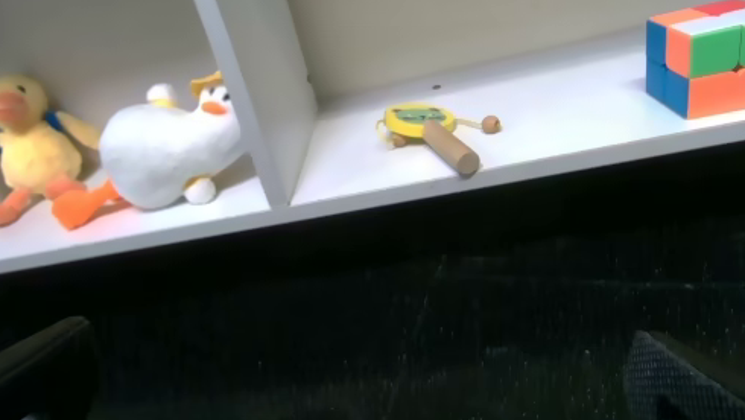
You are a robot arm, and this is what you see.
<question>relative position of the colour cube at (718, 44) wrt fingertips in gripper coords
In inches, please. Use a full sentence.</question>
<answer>Relative to the jaws and in their own frame, the colour cube at (718, 44) is 8.0 inches right, 0.5 inches up and 8.1 inches forward.</answer>
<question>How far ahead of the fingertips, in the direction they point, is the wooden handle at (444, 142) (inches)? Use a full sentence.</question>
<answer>The wooden handle at (444, 142) lies ahead of the gripper tips, along the gripper axis, by 9.0 inches.</answer>
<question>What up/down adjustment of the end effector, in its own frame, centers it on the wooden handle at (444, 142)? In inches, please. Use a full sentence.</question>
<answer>The up/down offset of the wooden handle at (444, 142) from the tool axis, in the gripper's frame, is 2.2 inches down.</answer>
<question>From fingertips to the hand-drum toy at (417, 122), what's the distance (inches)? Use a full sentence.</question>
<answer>The gap from the gripper tips to the hand-drum toy at (417, 122) is around 10.7 inches.</answer>
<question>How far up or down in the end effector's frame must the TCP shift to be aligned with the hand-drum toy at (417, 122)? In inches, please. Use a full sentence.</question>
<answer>For the arm to point straight at the hand-drum toy at (417, 122), its up/down shift in the end effector's frame is 2.1 inches down.</answer>
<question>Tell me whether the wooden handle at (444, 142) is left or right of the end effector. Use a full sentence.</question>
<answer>For alignment with the wooden handle at (444, 142), the direction of travel is right.</answer>
